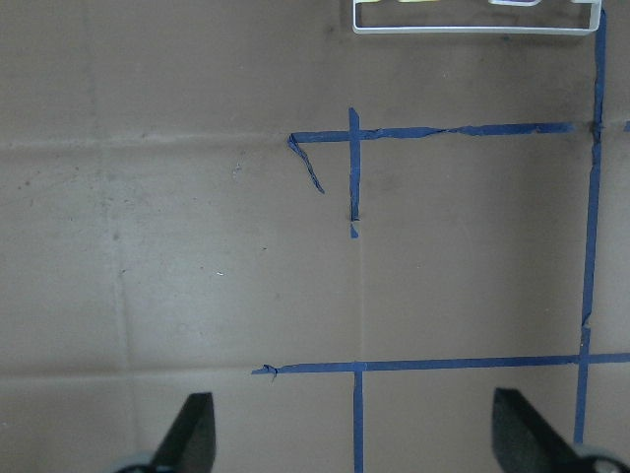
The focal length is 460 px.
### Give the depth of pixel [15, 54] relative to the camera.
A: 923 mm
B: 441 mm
B: 441 mm

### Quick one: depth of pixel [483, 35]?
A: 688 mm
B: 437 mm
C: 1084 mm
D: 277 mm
B: 437 mm

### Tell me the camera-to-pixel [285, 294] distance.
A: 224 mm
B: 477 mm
B: 477 mm

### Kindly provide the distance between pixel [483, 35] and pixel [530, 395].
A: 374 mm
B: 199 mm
A: 374 mm

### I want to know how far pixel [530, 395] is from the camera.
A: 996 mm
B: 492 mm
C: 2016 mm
B: 492 mm

